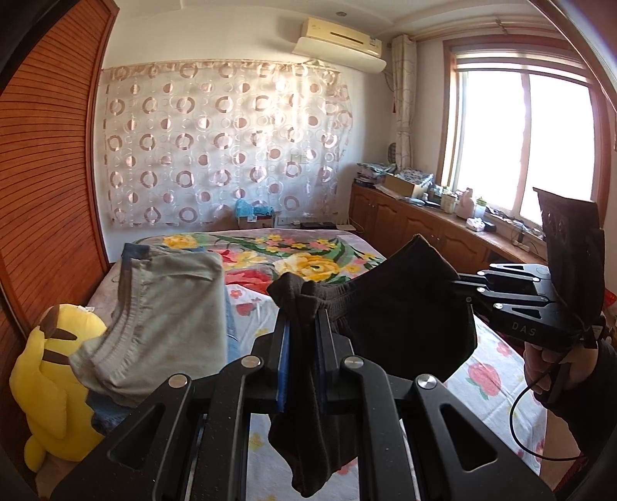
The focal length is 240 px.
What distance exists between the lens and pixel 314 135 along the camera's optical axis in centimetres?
178.2

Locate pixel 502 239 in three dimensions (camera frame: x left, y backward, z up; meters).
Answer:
(-1.223, -1.079, 0.126)

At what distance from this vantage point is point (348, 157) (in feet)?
6.464

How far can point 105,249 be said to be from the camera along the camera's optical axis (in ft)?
2.799

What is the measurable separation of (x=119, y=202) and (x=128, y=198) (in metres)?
0.097

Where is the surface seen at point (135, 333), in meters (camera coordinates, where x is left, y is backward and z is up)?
(0.163, -0.182, -0.071)

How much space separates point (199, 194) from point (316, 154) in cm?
100.7

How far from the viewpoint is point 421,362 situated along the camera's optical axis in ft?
0.477

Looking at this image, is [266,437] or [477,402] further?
[477,402]

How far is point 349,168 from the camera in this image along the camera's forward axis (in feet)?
6.624

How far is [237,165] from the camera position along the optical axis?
1.718 metres

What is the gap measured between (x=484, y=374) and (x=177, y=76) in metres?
2.191

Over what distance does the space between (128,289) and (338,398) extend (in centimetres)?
26.0

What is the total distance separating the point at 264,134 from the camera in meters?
1.671

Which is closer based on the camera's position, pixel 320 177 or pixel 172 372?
pixel 172 372

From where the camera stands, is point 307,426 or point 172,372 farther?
point 172,372

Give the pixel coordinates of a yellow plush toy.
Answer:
(49, 385)

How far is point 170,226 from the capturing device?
67.13 inches

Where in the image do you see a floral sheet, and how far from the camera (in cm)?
(309,261), 108.9 cm
